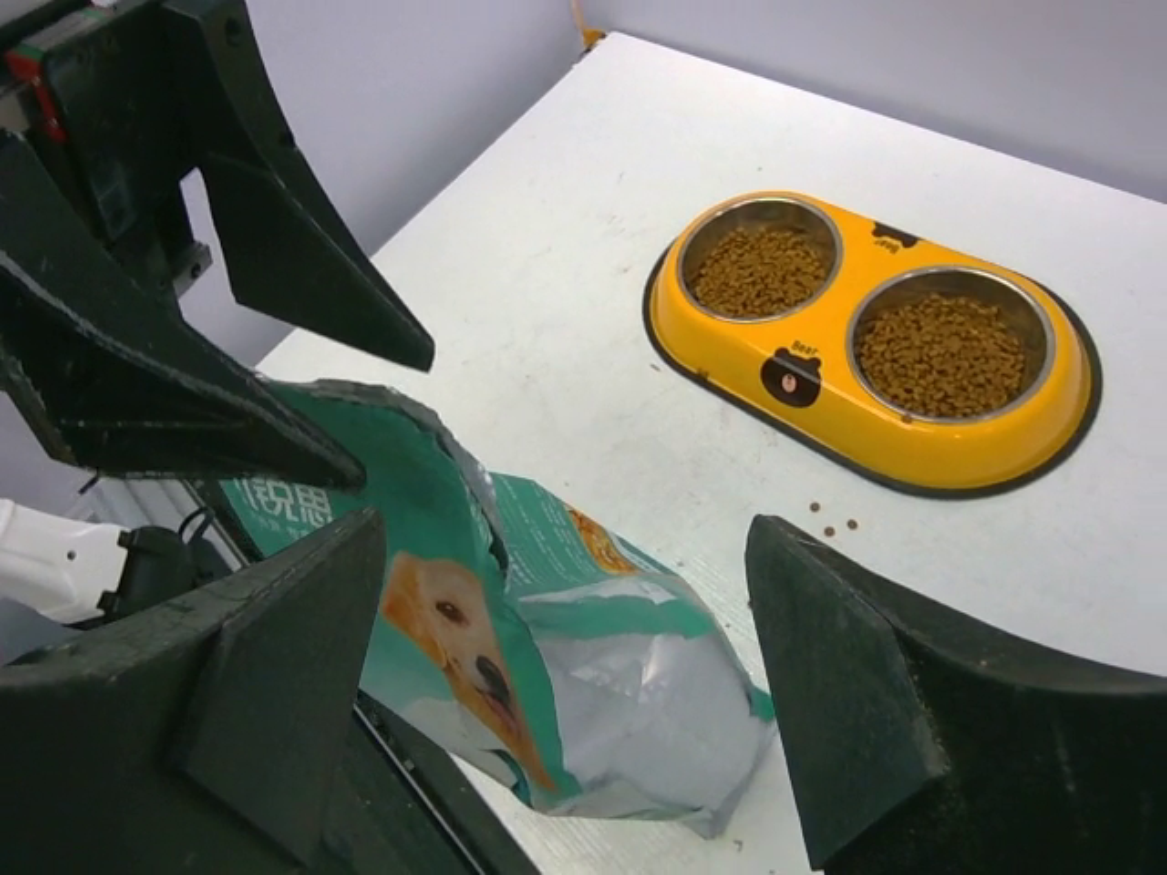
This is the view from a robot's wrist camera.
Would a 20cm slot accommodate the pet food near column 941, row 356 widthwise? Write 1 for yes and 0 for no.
1

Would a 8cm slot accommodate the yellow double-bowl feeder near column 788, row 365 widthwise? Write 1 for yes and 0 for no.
0

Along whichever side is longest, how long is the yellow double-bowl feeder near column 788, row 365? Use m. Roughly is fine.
Roughly 0.36m.

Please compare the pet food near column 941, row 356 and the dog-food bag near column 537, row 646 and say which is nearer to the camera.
The dog-food bag is in front.

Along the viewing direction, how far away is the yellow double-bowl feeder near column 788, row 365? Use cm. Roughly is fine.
Looks like 55cm.

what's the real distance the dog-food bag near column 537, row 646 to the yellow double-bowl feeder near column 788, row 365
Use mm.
About 382mm, straight-line.

